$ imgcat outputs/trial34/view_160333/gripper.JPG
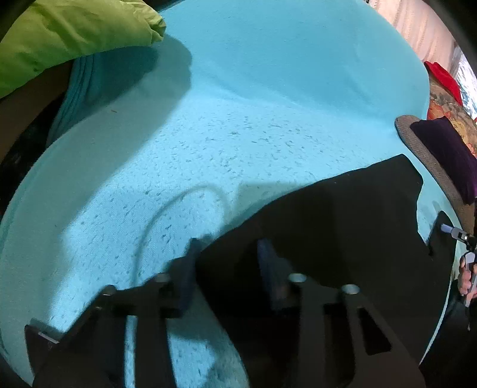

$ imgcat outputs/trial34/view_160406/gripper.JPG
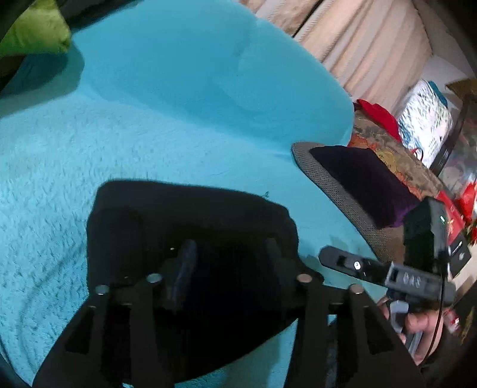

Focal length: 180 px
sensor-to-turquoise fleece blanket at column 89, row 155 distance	7 inches
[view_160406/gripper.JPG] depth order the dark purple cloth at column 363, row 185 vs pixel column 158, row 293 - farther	The dark purple cloth at column 363, row 185
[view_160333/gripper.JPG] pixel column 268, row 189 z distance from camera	7 inches
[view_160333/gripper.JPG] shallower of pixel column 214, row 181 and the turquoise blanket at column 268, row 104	Pixel column 214, row 181
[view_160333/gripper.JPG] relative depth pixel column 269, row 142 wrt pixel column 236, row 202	3 inches
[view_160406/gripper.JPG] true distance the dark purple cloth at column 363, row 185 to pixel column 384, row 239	8 inches
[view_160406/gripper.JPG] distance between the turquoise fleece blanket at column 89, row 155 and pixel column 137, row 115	9 inches
